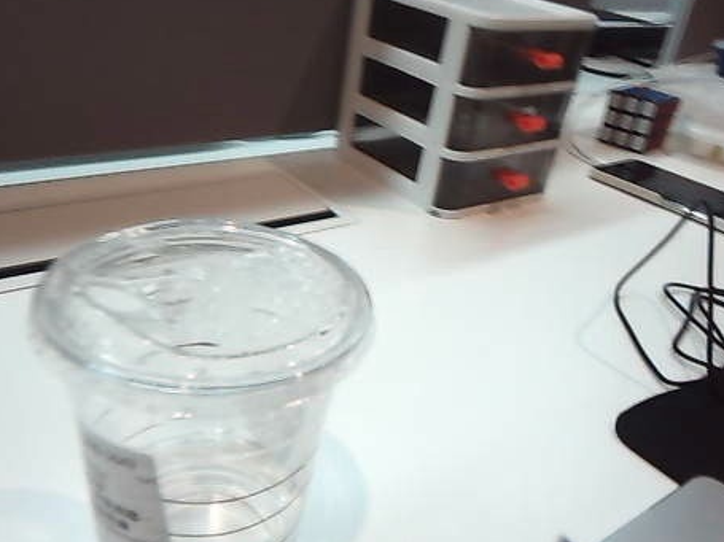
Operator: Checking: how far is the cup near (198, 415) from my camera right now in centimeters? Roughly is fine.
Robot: Approximately 18 cm.
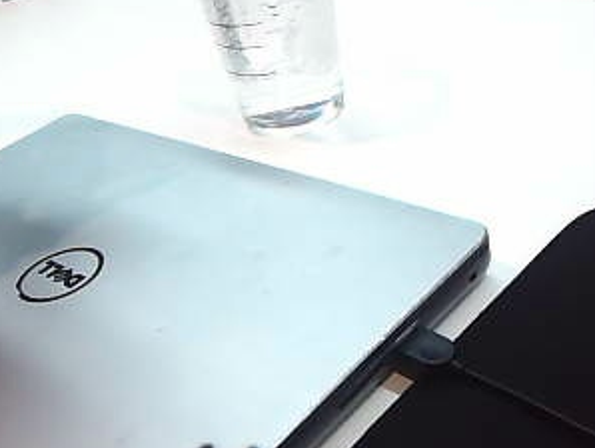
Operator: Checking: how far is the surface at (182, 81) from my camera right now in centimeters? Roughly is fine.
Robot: Approximately 65 cm.
